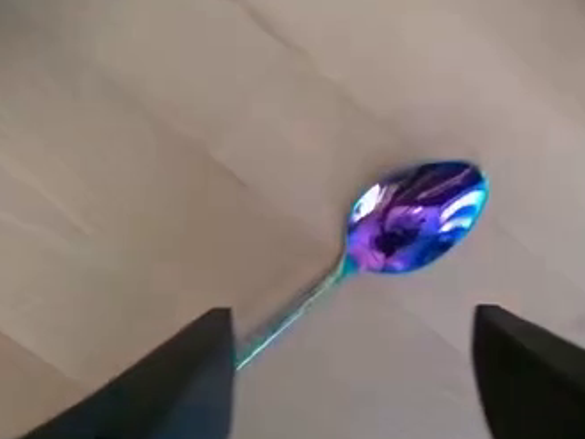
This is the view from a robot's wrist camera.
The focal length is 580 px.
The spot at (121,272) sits 20.6 cm from the camera.
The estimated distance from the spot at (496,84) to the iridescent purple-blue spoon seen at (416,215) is 6.1 cm.
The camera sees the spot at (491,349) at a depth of 9.5 cm.
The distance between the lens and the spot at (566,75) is 22.2 cm.
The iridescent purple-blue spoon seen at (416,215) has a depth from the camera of 20.5 cm.
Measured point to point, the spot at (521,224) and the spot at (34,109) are 18.3 cm apart.
